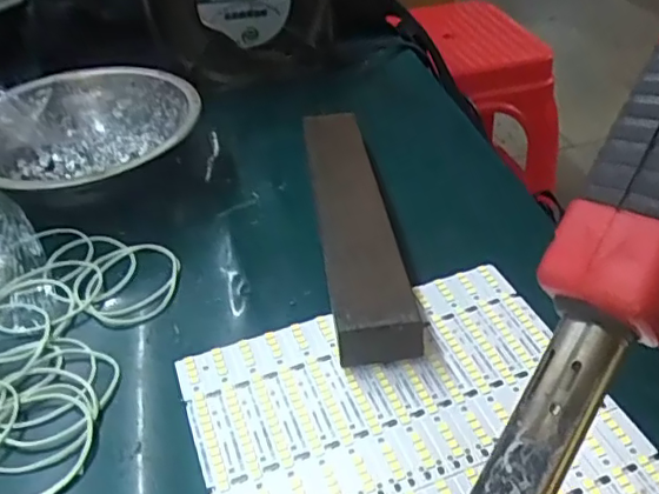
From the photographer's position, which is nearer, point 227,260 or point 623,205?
point 623,205

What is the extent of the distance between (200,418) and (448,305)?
4.35 inches

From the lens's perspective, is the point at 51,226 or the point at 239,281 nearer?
the point at 239,281

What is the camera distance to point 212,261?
0.329 meters

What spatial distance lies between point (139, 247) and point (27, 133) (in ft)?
0.344

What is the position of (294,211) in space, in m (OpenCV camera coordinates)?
(-0.018, -0.019, 0.355)

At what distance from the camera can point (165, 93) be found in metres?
0.404

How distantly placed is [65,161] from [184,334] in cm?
13.6

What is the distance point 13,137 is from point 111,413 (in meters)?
0.185

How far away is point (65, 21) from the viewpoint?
499 millimetres

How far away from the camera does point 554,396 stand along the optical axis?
14.3 cm

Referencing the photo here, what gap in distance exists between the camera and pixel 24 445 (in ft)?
0.834

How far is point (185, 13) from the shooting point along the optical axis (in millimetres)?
422

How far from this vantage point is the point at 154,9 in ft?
1.378

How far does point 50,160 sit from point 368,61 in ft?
0.794

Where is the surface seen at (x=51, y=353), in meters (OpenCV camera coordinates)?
(-0.117, 0.045, 0.285)

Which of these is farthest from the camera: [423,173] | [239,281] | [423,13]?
[423,13]

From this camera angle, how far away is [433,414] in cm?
23.7

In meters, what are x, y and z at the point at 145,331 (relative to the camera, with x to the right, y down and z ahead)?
(-0.081, 0.037, 0.293)

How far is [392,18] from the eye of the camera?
1.762 ft

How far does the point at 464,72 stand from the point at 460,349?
854 mm

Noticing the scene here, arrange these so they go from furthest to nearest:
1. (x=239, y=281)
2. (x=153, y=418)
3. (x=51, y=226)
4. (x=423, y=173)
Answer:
(x=423, y=173) > (x=51, y=226) > (x=239, y=281) > (x=153, y=418)
